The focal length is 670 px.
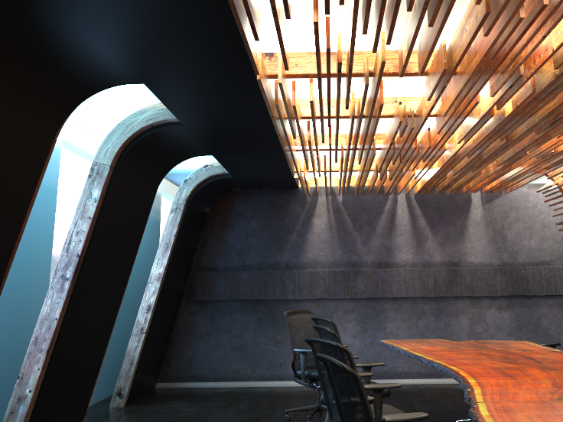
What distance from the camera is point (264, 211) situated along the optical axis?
11301 millimetres

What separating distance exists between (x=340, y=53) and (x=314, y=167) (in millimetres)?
4375

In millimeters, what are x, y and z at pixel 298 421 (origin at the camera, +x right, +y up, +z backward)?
(213, -2399, -8265)

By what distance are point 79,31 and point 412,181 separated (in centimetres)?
686

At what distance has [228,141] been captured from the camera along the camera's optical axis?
725cm

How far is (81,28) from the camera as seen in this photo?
3.95 meters

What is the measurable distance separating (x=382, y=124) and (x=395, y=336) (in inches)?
151

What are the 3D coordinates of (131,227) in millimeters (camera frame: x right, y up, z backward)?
(-1623, -163, -7556)

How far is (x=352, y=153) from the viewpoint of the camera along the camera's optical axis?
7.78m

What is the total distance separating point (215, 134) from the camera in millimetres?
6903

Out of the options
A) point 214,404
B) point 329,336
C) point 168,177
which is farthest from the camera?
point 168,177

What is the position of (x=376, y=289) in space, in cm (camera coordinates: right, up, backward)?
(153, -124, -1102)

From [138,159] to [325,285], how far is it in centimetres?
496

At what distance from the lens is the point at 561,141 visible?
6790 mm

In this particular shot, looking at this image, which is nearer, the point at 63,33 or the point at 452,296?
the point at 63,33

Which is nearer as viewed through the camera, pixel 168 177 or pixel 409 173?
pixel 409 173

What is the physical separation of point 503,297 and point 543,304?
635mm

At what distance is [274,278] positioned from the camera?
11.2 meters

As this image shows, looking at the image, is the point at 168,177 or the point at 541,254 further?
the point at 168,177

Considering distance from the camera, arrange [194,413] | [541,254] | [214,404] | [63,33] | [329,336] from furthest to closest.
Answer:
[541,254] → [214,404] → [194,413] → [329,336] → [63,33]

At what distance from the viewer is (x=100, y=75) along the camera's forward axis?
479 cm

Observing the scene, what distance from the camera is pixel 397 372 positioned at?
35.7 ft

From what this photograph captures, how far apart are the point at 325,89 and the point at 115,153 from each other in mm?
2260
